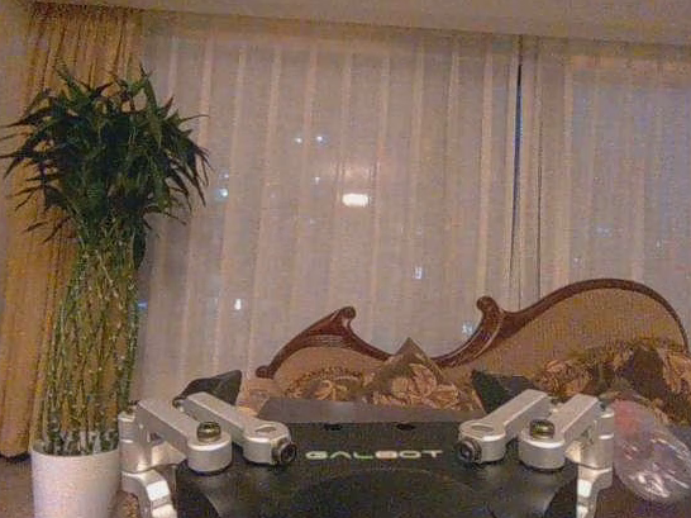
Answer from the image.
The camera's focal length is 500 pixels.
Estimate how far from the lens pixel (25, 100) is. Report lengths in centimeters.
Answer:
Somewhere near 250.8 centimeters.
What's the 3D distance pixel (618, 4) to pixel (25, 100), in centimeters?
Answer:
About 287.5 centimeters, straight-line.
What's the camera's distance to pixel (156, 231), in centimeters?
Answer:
The camera is 264.9 centimeters from pixel (156, 231).
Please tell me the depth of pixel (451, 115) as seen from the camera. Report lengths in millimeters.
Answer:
2723 millimeters from the camera.
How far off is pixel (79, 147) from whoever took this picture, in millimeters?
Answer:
Its depth is about 1757 millimeters.
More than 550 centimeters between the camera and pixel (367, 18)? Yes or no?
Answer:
No
